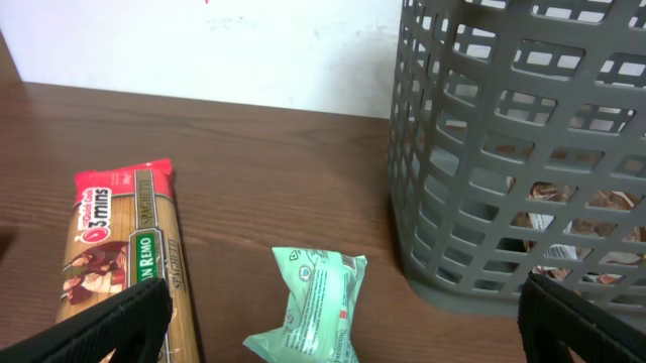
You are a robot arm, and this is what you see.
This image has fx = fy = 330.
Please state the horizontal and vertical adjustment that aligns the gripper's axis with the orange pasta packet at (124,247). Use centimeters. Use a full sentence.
The alignment correction needed for the orange pasta packet at (124,247) in gripper coordinates is 16.0 centimeters left and 8.9 centimeters down.
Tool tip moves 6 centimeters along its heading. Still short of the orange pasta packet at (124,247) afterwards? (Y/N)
Y
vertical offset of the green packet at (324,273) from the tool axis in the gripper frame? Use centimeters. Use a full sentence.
The up/down move of the end effector in its own frame that lines it up with the green packet at (324,273) is 9.5 centimeters down.
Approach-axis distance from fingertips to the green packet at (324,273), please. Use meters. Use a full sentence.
The axial distance from the jaws to the green packet at (324,273) is 0.117 meters.
